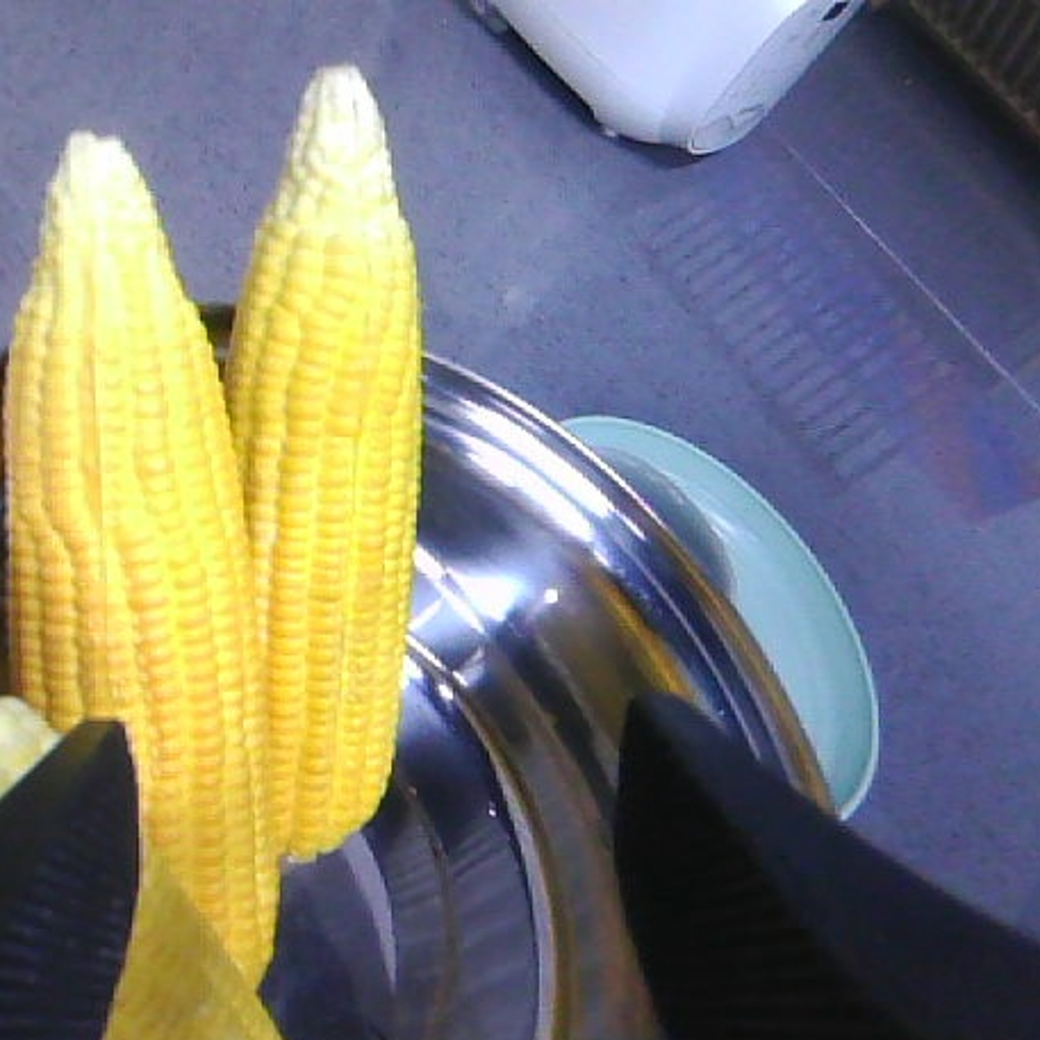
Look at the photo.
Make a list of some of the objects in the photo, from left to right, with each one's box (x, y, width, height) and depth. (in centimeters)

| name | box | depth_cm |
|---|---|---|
| yellow corn cob | [5, 134, 273, 849] | 21.5 |
| yellow corn cob | [225, 66, 196, 790] | 24.6 |
| light green plate | [564, 416, 314, 401] | 53.5 |

